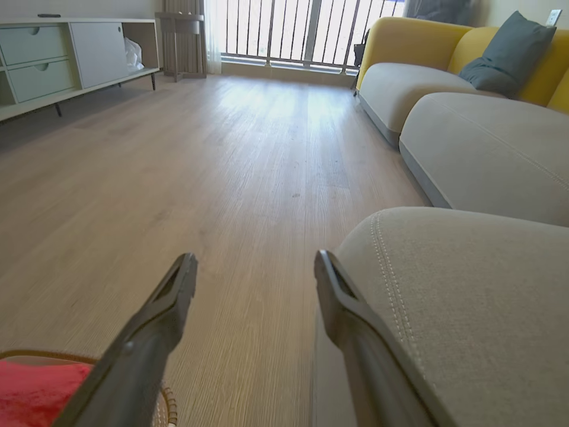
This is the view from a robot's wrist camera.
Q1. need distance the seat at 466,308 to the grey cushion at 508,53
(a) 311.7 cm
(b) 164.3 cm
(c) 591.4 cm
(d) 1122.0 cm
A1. b

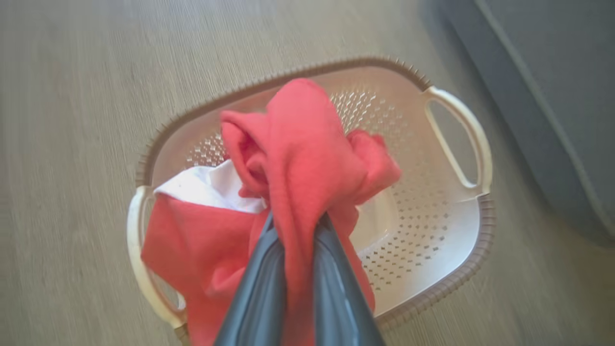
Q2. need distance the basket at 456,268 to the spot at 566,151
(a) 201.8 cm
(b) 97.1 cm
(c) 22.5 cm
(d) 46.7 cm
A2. c

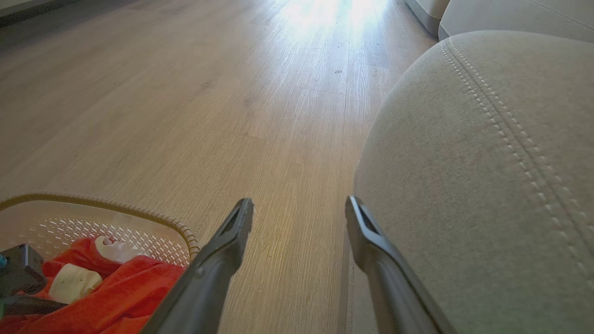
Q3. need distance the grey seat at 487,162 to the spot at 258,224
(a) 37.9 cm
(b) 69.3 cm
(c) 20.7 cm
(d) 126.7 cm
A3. a

